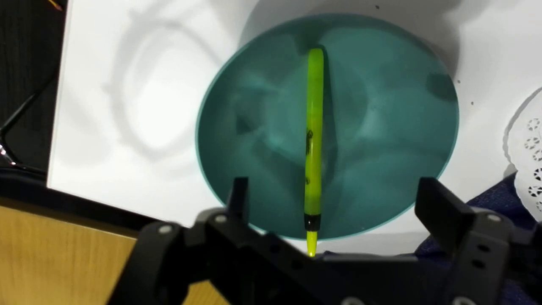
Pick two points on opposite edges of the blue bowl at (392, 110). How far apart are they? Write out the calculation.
Actual size ≈ 16.8 cm
Edges: (197, 126), (457, 126)
Apparent size = 457 - 197 = 260 px
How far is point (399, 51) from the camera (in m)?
0.208
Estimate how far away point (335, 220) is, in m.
0.261
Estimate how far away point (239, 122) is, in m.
0.237
